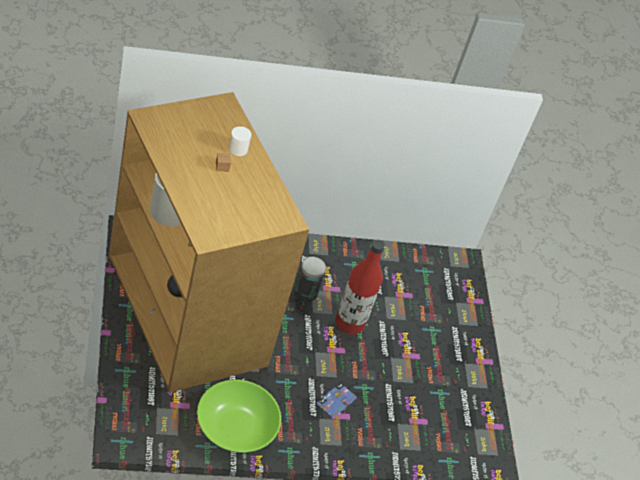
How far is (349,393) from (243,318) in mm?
368

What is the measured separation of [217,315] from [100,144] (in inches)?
75.40

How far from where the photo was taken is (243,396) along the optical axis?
10.042ft

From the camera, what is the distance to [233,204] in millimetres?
2779

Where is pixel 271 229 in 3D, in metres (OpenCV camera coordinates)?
(-0.100, -0.022, 2.756)

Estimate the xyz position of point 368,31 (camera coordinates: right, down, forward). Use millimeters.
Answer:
(193, -830, 5330)

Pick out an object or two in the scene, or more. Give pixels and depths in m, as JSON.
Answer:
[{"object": "bowl", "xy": [239, 416], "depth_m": 3.041}, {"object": "jar", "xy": [309, 279], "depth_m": 3.227}]

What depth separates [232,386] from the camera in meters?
3.053

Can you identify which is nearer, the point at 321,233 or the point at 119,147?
the point at 119,147

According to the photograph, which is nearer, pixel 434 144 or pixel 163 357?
pixel 163 357

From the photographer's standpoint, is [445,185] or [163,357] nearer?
[163,357]

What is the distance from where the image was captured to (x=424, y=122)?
323.3 centimetres

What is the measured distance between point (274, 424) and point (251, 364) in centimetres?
16.9

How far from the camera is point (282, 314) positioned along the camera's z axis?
299.6cm

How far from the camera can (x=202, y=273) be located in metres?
2.733

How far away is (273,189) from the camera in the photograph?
282.9cm

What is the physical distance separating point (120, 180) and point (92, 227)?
1.395m

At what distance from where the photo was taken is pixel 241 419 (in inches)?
119.58
